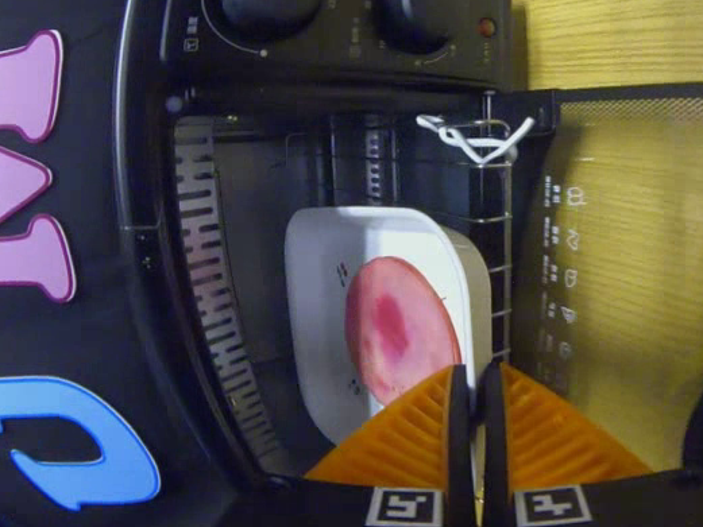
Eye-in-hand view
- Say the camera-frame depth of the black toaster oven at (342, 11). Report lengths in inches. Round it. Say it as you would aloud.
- five inches
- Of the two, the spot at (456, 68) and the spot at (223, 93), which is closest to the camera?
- the spot at (223, 93)
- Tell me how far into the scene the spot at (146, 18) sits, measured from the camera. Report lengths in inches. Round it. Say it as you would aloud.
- four inches
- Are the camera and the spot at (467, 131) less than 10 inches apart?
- yes
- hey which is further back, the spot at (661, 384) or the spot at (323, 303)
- the spot at (323, 303)
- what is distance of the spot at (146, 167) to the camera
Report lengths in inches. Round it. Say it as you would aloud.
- five inches
